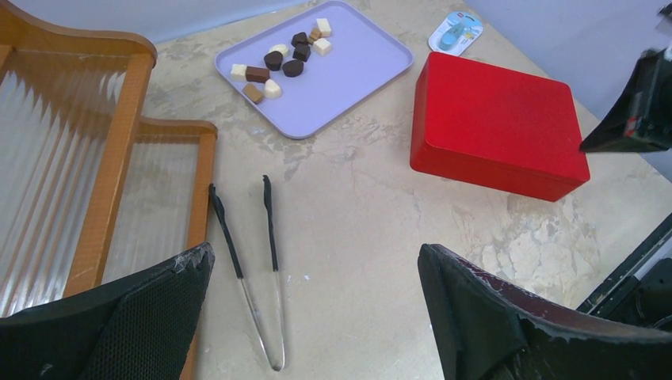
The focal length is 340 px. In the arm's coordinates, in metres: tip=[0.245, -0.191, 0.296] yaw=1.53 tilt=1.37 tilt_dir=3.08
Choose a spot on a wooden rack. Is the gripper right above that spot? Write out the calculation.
Wooden rack: pixel (110, 159)
Where the gripper would land: (304, 339)
Offset right in the picture ≈ -0.178 m
Offset up in the picture ≈ 0.118 m
Picture right, in the arm's axes = (cos(yaw), sin(yaw)) = (cos(1.53), sin(1.53)) = (0.041, 0.999)
Picture up, in the arm's axes = (-sin(yaw), cos(yaw)) = (-0.999, 0.041)
Move = offset right × picture right + offset up × picture up = -0.178 × (0.041, 0.999) + 0.118 × (-0.999, 0.041) = (-0.125, -0.173) m
New position = tip + move = (0.245, -0.191) + (-0.125, -0.173) = (0.120, -0.364) m
Distance to move = √((-0.125)² + (-0.173)²) = 0.213 m
Lined up (within 0.02 m)? 0.213 ≥ 0.02, so no
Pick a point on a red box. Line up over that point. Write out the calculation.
Red box: pixel (495, 119)
Where the gripper would land: (304, 339)
Offset right in the picture ≈ 0.263 m
Offset up in the picture ≈ 0.295 m
Picture right, in the arm's axes = (cos(yaw), sin(yaw)) = (cos(1.53), sin(1.53)) = (0.041, 0.999)
Picture up, in the arm's axes = (-sin(yaw), cos(yaw)) = (-0.999, 0.041)
Move = offset right × picture right + offset up × picture up = 0.263 × (0.041, 0.999) + 0.295 × (-0.999, 0.041) = (-0.284, 0.275) m
New position = tip + move = (0.245, -0.191) + (-0.284, 0.275) = (-0.039, 0.084) m
Distance to move = √((-0.284)² + 0.275²) = 0.395 m
Lined up to begin with (within 0.02 m)? 0.395 ≥ 0.02, so no
